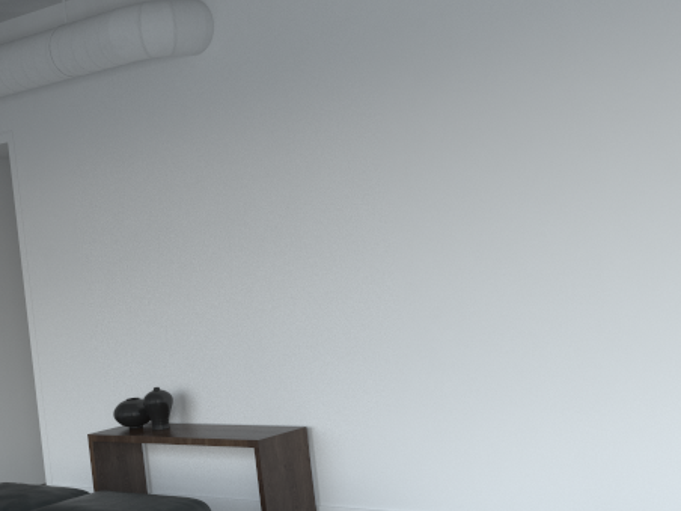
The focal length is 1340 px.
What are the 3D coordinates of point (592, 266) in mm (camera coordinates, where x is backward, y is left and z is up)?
(-6009, -1101, -43)

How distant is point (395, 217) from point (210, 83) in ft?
4.75

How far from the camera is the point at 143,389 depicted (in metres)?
7.97

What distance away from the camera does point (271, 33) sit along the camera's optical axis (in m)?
7.06

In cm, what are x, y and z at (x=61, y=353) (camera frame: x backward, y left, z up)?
(-844, 178, -63)

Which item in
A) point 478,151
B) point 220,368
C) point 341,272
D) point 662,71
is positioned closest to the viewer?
point 662,71

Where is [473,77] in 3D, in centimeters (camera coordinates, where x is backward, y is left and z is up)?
(-629, -62, 83)

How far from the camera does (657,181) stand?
5779 mm

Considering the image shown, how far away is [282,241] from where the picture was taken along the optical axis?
7149mm

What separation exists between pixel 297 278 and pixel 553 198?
1.60 metres

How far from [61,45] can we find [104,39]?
38 cm

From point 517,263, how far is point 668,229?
75cm

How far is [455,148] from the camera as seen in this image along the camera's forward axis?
6.40 metres

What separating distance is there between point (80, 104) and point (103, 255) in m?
0.94

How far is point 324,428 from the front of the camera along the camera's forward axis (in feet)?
23.2

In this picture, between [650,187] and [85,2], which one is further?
[85,2]

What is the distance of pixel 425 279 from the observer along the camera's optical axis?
6584mm

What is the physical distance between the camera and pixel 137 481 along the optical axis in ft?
25.9

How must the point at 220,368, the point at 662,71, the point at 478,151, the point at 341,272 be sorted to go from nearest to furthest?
1. the point at 662,71
2. the point at 478,151
3. the point at 341,272
4. the point at 220,368

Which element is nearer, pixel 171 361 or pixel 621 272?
pixel 621 272

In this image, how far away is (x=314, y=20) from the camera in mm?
6869

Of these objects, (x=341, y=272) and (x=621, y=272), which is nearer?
(x=621, y=272)

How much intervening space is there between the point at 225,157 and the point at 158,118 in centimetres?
58
